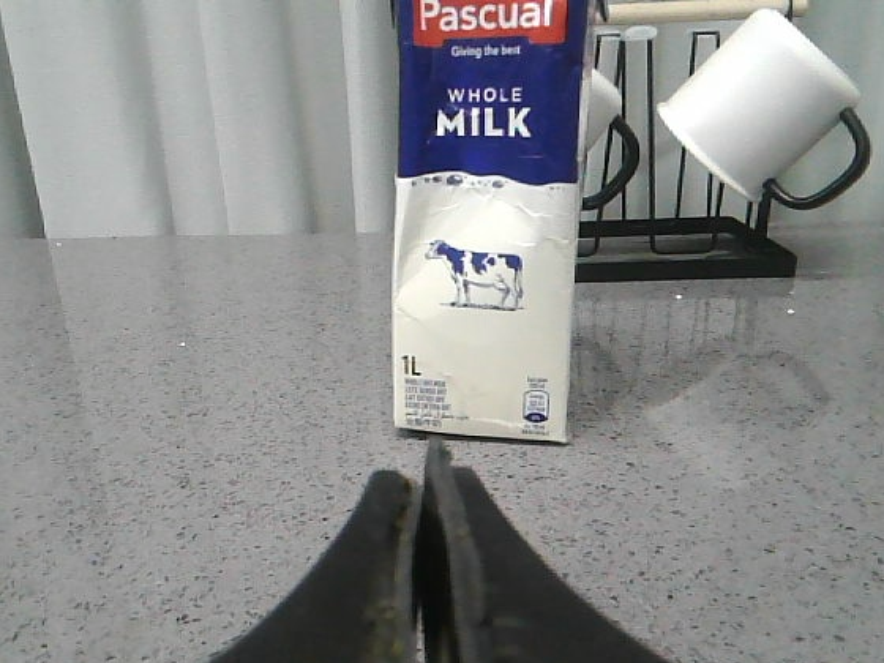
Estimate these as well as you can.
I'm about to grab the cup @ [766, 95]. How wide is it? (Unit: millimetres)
115 mm
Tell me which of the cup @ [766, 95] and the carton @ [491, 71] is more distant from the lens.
the cup
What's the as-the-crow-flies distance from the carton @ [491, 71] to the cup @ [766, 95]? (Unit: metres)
0.263 m
